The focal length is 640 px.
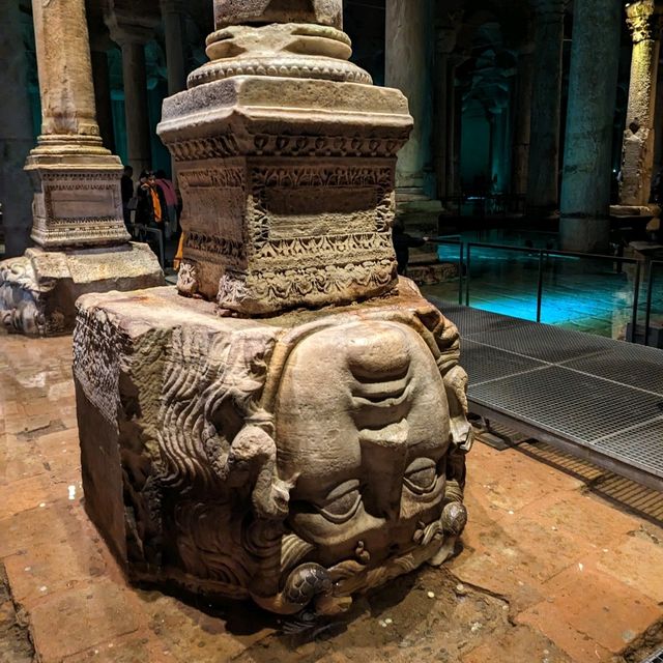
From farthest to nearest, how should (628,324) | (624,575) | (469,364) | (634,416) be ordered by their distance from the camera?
(628,324), (469,364), (634,416), (624,575)

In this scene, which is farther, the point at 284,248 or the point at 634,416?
the point at 634,416

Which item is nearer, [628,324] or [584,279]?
[628,324]

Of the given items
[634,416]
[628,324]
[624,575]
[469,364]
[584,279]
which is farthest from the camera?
[584,279]

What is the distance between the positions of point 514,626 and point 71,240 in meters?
5.80

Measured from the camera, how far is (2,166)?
10.3 meters

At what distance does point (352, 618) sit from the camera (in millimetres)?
2281

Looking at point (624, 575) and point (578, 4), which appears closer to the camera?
point (624, 575)

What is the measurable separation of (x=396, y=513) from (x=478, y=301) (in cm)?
600

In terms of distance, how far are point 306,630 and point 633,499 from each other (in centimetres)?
180

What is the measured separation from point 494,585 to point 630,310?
582cm

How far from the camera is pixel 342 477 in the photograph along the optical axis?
7.30 ft

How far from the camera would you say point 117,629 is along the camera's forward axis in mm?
2201

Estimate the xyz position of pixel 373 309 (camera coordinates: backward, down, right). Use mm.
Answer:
(-2568, -89, 168)

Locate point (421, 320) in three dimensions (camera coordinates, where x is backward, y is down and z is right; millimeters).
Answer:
(-2570, -44, 359)

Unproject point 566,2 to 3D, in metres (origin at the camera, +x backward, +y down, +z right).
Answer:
(-13.33, -6.84, 4.88)

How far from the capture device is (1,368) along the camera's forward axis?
17.1 feet

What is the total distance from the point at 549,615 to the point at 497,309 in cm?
554

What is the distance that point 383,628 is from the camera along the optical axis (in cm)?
222

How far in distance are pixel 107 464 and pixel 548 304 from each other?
645 centimetres

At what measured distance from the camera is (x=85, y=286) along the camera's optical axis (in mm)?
6297

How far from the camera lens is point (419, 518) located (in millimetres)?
2420

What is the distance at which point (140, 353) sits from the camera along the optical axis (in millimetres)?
2289
